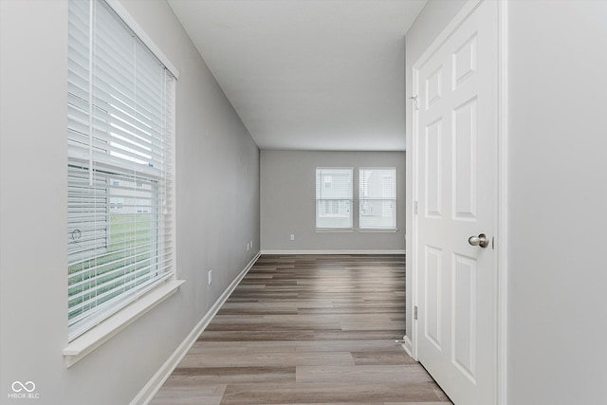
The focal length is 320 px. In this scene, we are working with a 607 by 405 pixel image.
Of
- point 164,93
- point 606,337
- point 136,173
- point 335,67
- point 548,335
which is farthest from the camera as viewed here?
point 335,67

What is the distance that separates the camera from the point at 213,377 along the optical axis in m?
2.07

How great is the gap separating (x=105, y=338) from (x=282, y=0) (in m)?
2.09

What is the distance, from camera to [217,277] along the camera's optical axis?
3424 mm

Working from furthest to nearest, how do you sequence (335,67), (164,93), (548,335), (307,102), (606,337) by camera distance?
(307,102) > (335,67) > (164,93) > (548,335) > (606,337)

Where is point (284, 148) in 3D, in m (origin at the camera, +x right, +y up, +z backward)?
(-0.44, 1.23, -7.33)

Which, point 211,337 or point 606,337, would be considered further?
point 211,337

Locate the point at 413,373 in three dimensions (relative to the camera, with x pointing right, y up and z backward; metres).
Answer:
(0.73, -1.12, -2.12)

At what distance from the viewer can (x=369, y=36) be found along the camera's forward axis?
2.47 m

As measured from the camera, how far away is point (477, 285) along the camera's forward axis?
5.04ft

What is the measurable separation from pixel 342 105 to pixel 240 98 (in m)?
1.31

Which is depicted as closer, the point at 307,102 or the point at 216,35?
the point at 216,35

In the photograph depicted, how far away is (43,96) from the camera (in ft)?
3.46

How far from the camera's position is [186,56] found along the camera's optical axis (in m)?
2.45

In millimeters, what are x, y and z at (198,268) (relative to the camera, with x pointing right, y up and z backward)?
(-891, -564, -2730)

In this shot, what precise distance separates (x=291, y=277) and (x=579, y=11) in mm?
4592

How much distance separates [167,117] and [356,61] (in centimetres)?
173

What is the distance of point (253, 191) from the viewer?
6.48 m

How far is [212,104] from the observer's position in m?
3.22

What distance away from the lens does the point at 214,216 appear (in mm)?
3299

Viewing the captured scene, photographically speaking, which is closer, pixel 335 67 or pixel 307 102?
pixel 335 67

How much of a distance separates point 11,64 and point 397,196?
740 centimetres

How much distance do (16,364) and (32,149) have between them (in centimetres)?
66
